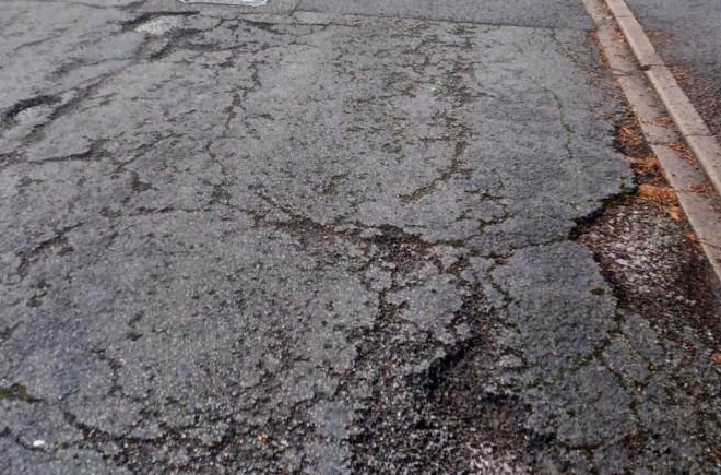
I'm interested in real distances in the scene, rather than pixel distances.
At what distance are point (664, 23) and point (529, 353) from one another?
16.5 ft

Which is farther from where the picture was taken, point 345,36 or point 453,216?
point 345,36

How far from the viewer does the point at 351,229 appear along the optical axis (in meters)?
3.30

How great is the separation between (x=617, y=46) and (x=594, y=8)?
3.94ft

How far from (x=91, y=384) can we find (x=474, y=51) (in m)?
4.33

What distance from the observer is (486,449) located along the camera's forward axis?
7.31ft

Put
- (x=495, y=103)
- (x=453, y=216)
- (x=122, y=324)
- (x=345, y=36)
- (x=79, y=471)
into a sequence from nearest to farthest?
(x=79, y=471), (x=122, y=324), (x=453, y=216), (x=495, y=103), (x=345, y=36)

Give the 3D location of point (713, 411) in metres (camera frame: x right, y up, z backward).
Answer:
(1.28, -0.63, -2.36)

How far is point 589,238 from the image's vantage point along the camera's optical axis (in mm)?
3267

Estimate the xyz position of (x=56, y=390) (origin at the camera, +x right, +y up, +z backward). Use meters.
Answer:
(-1.13, -0.57, -2.40)

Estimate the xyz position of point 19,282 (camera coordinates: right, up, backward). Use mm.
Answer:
(-1554, -204, -2920)

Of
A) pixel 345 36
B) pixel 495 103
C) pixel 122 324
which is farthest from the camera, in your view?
pixel 345 36

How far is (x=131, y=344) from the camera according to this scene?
8.51 ft

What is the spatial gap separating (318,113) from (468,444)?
2.87 m

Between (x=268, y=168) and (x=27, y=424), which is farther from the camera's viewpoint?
(x=268, y=168)

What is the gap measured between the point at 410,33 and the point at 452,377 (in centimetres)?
428

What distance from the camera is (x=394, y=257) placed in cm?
311

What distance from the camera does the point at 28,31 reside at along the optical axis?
5.89 metres

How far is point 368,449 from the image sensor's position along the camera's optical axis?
7.23ft

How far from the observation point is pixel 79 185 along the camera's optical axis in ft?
11.9

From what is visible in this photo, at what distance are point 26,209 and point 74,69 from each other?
212 cm

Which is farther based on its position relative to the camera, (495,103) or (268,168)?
(495,103)

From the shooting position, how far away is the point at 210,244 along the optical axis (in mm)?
3178
